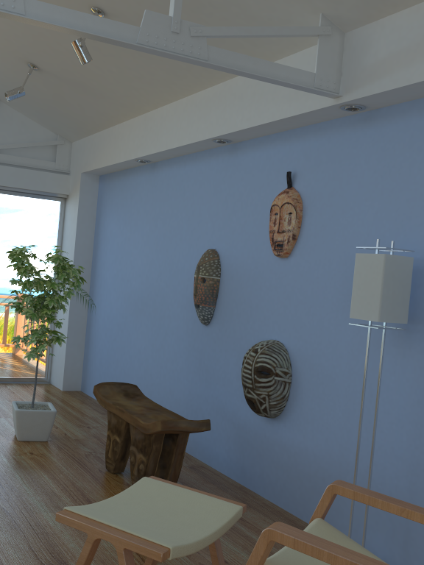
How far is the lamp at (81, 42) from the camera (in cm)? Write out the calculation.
Edge pixels: (96, 6), (81, 64)
Physical span ≈ 37.5 cm
Apparent span = √((96 - 81)² + (64 - 6)²) = 60 px
Focal length ≈ 650 px
Depth = focal length · physical span / apparent span = 650 · 37.5 / 60 = 406.2 cm
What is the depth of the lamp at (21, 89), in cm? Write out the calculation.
Edge pixels: (36, 66), (8, 101)
Physical span ≈ 37.3 cm
Apparent span = √((36 - 8)² + (101 - 66)²) = 45 px
Depth = focal length · physical span / apparent span = 650 · 37.3 / 45 = 538.8 cm
